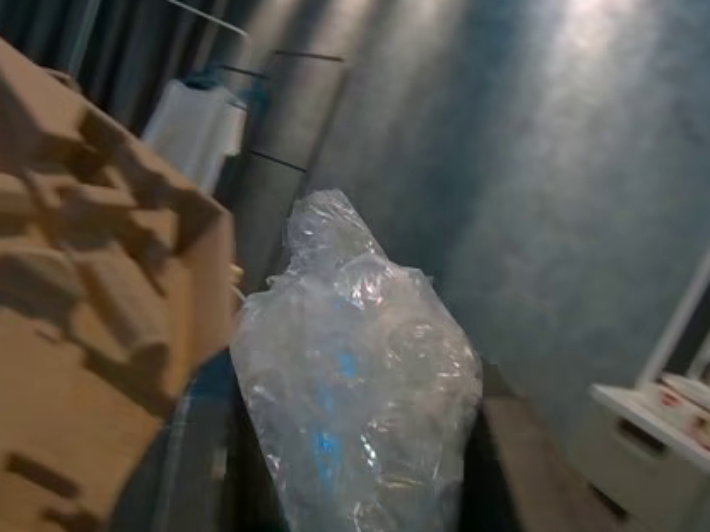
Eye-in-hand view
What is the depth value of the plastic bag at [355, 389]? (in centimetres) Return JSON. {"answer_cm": 7.8}
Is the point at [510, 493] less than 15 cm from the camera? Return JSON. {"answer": true}
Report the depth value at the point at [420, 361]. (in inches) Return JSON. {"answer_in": 3.2}
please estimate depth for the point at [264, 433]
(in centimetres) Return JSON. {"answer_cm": 7.5}
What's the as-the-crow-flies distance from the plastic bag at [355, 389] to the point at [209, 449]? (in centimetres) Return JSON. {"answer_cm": 1.7}
